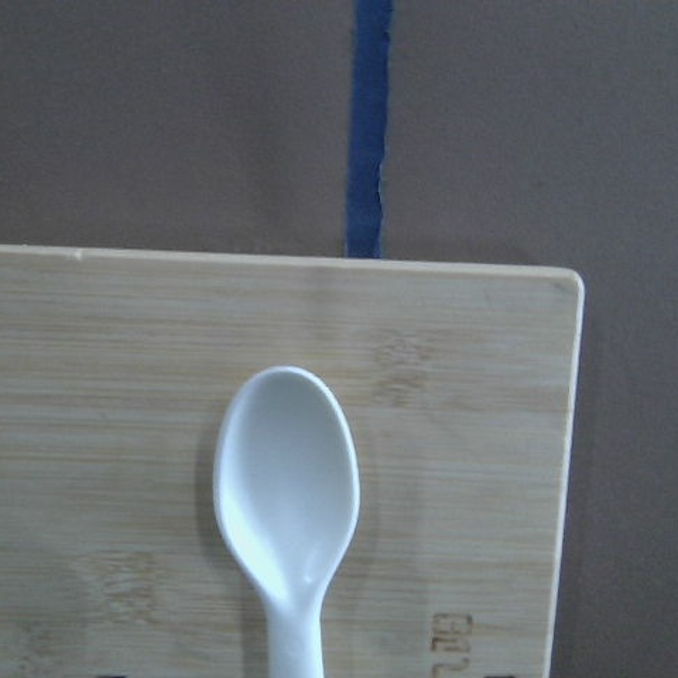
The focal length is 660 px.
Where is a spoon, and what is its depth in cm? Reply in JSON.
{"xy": [286, 480], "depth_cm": 15.4}
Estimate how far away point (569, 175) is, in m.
0.17
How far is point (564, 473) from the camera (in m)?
0.16
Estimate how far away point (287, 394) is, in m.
0.15
